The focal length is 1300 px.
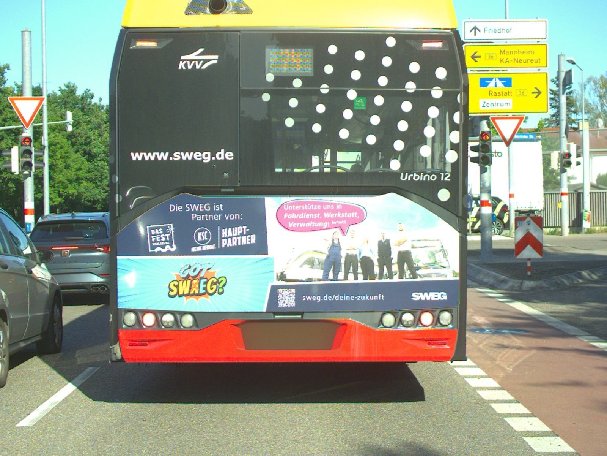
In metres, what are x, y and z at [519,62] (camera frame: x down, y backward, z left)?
(-3.88, -30.58, -5.09)

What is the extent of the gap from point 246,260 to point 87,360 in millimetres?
4316

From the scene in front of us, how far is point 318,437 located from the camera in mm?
8593

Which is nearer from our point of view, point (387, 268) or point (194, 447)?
point (194, 447)

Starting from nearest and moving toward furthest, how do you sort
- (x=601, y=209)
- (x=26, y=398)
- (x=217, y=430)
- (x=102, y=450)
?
(x=102, y=450)
(x=217, y=430)
(x=26, y=398)
(x=601, y=209)

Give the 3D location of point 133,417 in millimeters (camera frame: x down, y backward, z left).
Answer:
(1345, -9356, 1218)

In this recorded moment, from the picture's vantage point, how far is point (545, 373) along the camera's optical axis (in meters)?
11.8

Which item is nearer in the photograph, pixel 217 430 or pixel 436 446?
pixel 436 446

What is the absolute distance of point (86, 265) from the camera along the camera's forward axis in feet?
63.6

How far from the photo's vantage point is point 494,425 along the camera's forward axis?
9.03 metres

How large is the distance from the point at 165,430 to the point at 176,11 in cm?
287

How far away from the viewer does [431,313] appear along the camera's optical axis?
9120 mm

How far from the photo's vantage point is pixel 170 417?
9440mm

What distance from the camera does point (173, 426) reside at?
9010 millimetres

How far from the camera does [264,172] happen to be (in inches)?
356

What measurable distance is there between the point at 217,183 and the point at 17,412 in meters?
2.33

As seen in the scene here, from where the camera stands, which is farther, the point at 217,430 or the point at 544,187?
the point at 544,187

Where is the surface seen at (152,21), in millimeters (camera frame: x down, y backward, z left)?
(-1441, -9145, 1060)

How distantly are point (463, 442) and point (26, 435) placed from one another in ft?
9.43

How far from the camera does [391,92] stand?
9051 mm

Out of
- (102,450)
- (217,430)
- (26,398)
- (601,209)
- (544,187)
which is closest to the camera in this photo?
(102,450)

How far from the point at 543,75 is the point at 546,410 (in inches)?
858

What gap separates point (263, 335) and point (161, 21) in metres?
2.30
